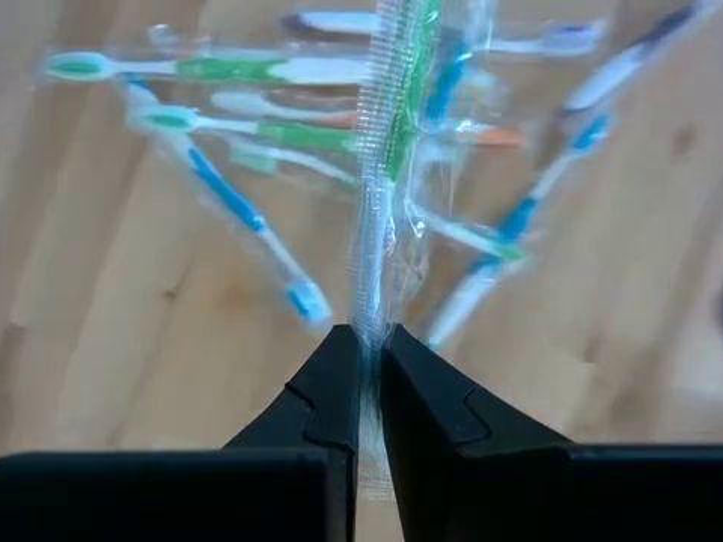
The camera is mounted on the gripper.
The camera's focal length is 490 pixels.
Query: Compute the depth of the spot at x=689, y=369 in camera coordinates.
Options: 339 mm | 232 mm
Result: 339 mm
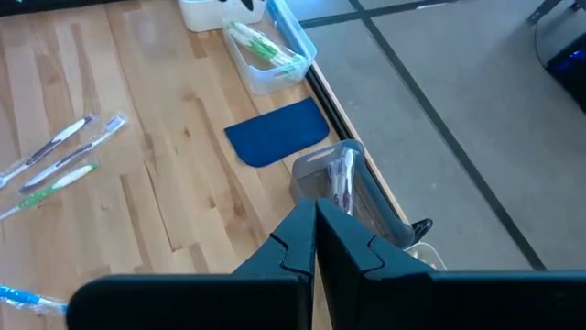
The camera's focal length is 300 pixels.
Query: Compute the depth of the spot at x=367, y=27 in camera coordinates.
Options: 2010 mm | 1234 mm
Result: 2010 mm
